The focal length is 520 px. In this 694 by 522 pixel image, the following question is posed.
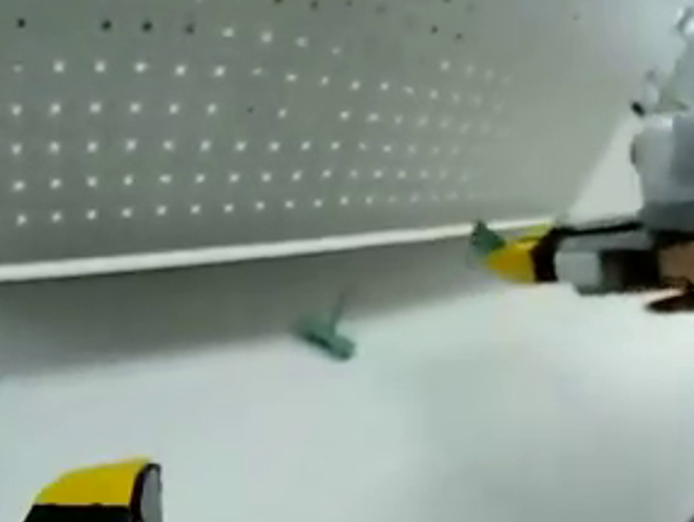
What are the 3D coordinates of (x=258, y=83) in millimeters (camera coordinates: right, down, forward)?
(-61, -113, 319)

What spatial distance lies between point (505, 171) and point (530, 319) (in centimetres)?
15.9

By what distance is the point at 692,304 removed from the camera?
292 mm

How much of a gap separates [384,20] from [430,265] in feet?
0.770

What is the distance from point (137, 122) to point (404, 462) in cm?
26.5

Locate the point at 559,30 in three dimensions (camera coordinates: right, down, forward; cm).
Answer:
(18.6, -20.9, 40.4)

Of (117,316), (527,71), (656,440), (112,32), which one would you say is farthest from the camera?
(527,71)

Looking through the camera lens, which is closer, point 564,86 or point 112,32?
point 112,32

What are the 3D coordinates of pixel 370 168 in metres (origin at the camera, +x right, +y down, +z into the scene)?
(0.018, -0.075, 0.417)

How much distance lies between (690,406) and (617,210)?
422 mm

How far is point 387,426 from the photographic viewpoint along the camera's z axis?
1.059ft

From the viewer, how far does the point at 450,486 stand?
0.966 ft

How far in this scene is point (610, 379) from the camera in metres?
0.412

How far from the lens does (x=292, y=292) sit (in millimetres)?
398

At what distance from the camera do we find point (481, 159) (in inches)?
18.80

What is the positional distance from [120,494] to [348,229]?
37.5cm

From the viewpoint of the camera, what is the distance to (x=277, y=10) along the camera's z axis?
289 millimetres

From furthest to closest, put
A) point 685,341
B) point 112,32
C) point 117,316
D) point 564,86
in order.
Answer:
point 685,341 → point 564,86 → point 117,316 → point 112,32

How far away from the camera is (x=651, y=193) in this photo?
248mm

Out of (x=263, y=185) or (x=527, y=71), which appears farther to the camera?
(x=527, y=71)

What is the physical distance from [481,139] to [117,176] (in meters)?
0.318

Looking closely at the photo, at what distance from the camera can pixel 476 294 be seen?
1.515 ft

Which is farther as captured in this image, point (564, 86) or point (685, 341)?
point (685, 341)
